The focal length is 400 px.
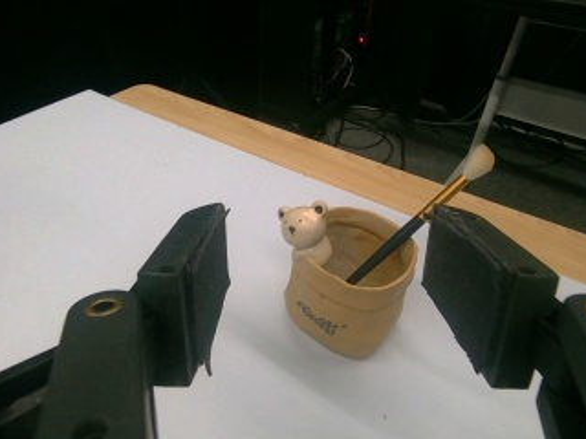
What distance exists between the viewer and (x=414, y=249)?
245mm

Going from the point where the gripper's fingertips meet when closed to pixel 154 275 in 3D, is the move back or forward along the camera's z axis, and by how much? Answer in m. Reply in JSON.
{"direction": "back", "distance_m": 0.043}

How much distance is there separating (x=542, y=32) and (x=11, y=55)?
5.305 feet

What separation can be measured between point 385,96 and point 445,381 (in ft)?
5.773

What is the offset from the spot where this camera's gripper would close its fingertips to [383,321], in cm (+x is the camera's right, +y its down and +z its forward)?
(4.8, 5.8, 13.8)

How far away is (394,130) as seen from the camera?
1.914 metres

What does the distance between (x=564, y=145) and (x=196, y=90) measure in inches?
65.84

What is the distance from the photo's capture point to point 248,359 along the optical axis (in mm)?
276

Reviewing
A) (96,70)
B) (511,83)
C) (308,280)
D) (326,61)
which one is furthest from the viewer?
(326,61)

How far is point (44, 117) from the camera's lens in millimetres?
544

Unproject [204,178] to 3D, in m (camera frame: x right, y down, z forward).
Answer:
(-0.098, -0.046, 0.440)

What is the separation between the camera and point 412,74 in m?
1.688

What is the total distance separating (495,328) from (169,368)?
6.2 centimetres

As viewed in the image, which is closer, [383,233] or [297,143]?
[383,233]

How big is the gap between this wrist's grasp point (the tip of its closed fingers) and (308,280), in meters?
0.139

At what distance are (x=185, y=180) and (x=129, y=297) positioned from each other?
15.01 inches

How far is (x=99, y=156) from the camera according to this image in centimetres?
47.3

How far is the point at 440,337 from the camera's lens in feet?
0.947

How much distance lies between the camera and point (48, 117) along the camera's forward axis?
544 millimetres

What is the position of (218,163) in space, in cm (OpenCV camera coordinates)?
(-8.6, -6.5, 46.1)

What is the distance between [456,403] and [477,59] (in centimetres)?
173.7

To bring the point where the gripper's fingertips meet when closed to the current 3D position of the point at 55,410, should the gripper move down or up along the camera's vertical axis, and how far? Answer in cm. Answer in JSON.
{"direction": "down", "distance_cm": 1.7}

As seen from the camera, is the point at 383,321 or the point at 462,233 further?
the point at 383,321

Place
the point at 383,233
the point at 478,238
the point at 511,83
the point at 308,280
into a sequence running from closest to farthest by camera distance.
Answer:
the point at 478,238 < the point at 308,280 < the point at 383,233 < the point at 511,83

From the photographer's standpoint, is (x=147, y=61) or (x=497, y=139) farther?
(x=497, y=139)

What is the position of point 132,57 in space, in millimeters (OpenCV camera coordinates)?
(-561, -569, 1387)

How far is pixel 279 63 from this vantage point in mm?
1534
